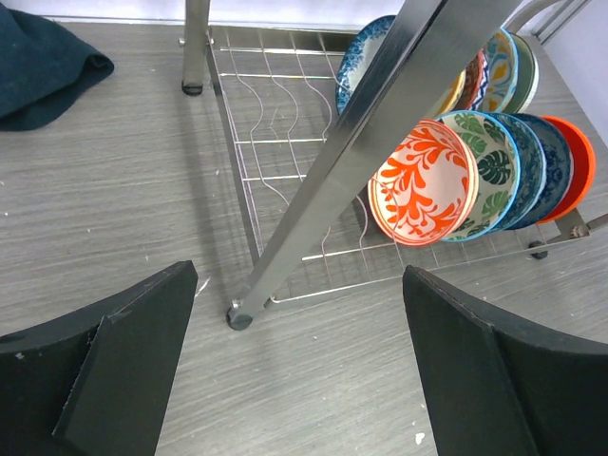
distance camera to the spot at (412, 78) (cm): 9.0
the spot at (313, 103) depth (cm): 46.1
the spot at (313, 103) distance from the spot at (97, 209) (cm): 27.3
the spot at (503, 152)/the spot at (335, 162) closer to camera: spot at (335, 162)
